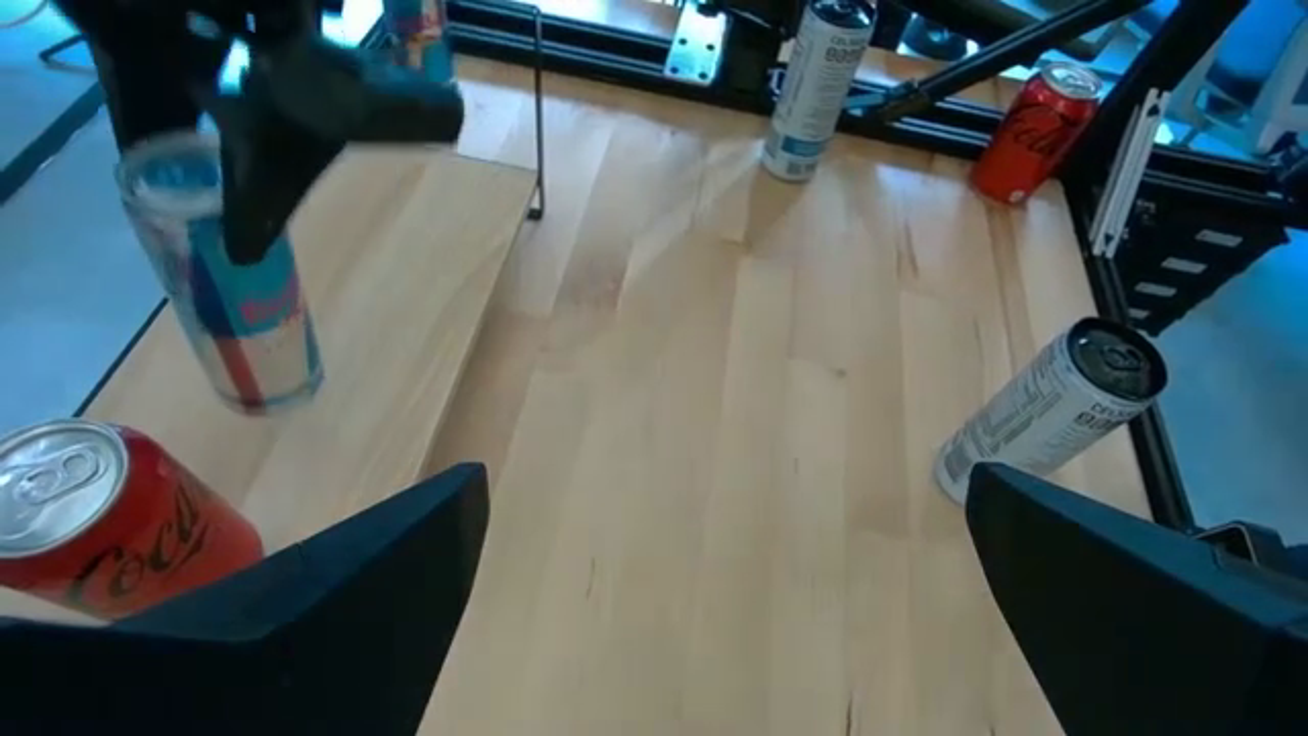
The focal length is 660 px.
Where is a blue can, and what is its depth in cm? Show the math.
Pixel: (238, 299)
Opposite edges: (164, 136), (293, 403)
Size in the image = sqrt((293 - 164)^2 + (403 - 136)^2) = 297 px
Real size ≈ 12.9 cm
Depth = focal length * real size / size in the image = 660 * 12.9 / 297 = 28.7 cm
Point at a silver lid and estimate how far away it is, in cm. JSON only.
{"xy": [62, 456], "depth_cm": 24.0}
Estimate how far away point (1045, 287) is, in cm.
60.3
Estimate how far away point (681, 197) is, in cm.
60.6
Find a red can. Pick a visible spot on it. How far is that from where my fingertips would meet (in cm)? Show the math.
Where the fingertips would meet: pixel (721, 491), depth ≈ 11.0 cm
Red can: pixel (1055, 105), depth ≈ 57.2 cm
Forward = object depth - fingertip depth = 57.2 - 11.0 = 46.2 cm
Right of the fingertips ≈ 33.6 cm
Down from the fingertips ≈ -25.5 cm
Straight-line distance = sqrt(forward^2 + right^2 + down^2) = sqrt(46.2^2 + 33.6^2 + (-25.5)^2) = 62.6 cm
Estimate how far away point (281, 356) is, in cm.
30.6
